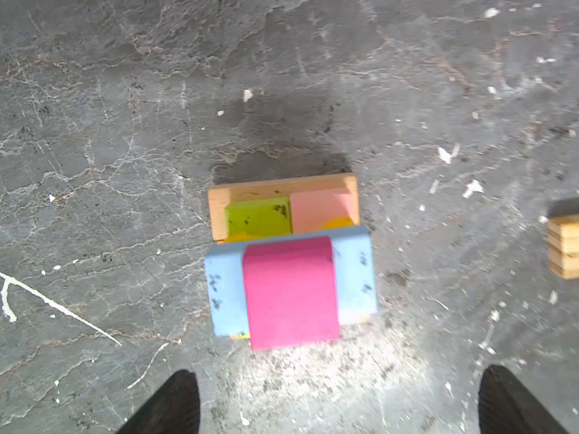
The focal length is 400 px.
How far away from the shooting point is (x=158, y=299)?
232 mm

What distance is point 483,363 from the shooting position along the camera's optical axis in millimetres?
233

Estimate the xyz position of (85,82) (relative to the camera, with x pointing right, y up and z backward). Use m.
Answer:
(-0.102, 0.065, -0.210)

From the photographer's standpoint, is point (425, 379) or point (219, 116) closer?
point (219, 116)

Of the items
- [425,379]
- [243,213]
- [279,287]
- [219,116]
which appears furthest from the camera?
[425,379]

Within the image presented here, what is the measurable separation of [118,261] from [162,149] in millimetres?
61

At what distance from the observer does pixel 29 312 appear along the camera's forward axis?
9.30 inches

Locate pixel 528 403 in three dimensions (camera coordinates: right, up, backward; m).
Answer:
(0.045, -0.032, -0.073)

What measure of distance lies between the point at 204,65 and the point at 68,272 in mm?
125

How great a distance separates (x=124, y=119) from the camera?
21.3 cm

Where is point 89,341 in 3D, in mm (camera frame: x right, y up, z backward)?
(-105, -61, -238)

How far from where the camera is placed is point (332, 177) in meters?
0.203

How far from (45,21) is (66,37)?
1.2cm

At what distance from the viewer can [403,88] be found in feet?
0.664

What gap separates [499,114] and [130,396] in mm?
251

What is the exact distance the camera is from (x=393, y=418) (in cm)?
24.2

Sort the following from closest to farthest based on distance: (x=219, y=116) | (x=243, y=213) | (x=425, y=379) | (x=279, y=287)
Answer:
(x=279, y=287) → (x=243, y=213) → (x=219, y=116) → (x=425, y=379)

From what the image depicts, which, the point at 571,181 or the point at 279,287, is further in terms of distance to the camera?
the point at 571,181

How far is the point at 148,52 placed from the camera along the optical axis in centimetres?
20.5

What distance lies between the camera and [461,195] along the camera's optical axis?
213 millimetres

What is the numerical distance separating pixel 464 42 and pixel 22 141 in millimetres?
234

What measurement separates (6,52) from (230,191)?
0.128m

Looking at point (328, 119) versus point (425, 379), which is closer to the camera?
point (328, 119)
